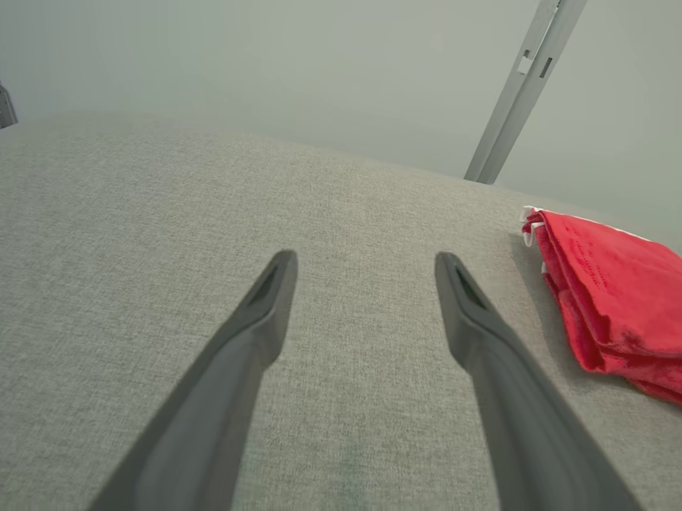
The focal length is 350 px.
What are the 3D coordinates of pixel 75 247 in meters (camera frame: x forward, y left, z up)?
(0.215, 0.165, 0.005)

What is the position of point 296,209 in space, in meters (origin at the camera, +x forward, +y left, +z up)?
(0.284, 0.036, 0.039)

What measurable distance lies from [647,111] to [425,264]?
69.3 centimetres

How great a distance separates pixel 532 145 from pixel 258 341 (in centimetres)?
76.8

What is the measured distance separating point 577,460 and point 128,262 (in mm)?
233

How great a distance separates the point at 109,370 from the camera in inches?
6.47

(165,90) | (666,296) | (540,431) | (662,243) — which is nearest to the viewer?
(540,431)

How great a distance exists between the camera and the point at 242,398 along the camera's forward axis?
0.069 metres

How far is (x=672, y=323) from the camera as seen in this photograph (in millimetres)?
195

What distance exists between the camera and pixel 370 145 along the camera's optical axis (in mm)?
700

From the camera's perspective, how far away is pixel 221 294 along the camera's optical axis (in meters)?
0.206

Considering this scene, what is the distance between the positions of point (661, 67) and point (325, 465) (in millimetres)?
836

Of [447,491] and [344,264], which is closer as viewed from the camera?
[447,491]

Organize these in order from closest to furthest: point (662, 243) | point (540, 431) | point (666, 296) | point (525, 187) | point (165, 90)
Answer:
point (540, 431), point (666, 296), point (662, 243), point (165, 90), point (525, 187)

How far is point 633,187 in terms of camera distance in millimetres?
712

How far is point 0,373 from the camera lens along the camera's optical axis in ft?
0.506

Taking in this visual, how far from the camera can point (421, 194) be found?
0.352 metres

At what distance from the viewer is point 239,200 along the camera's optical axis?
280mm

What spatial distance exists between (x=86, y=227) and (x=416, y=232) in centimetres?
24.1

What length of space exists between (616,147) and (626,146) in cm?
2.1

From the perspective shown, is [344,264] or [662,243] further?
[662,243]

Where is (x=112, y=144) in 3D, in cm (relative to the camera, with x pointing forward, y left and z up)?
(32.3, 21.5, 10.5)

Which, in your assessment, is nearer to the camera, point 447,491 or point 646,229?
point 447,491
